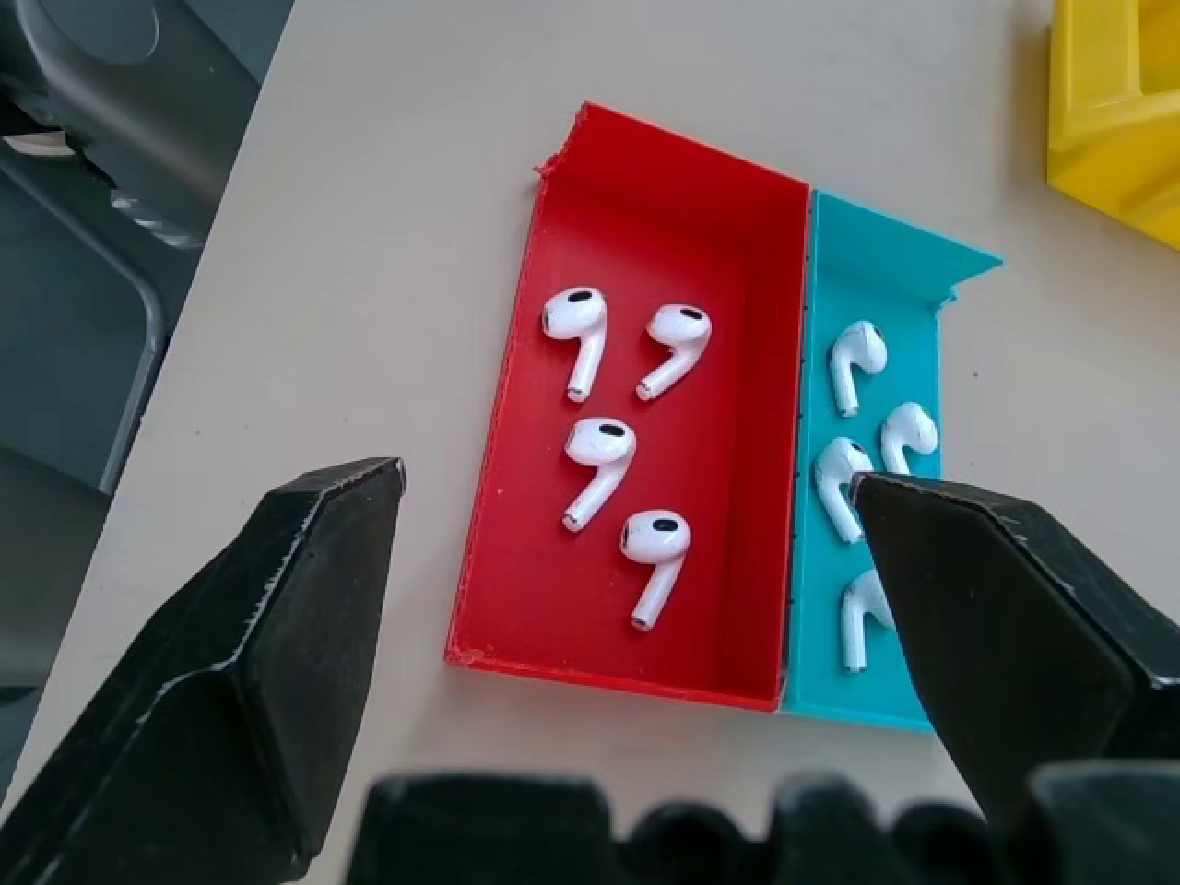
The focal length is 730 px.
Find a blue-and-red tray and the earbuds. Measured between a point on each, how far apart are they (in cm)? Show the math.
Blue-and-red tray: pixel (738, 277), depth ~ 23.5 cm
Earbuds: pixel (618, 460), depth ~ 19.6 cm
Difference in the image plane ~ 7.0 cm
Depth difference = 23.5 - 19.6 = 3.9 cm
Total distance = sqrt(difference in the image plane**2 + depth difference**2) = sqrt(7.0**2 + 3.9**2) = 8.0 cm
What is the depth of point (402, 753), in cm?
16.6
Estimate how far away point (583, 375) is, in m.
0.20
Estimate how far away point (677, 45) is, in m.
0.26
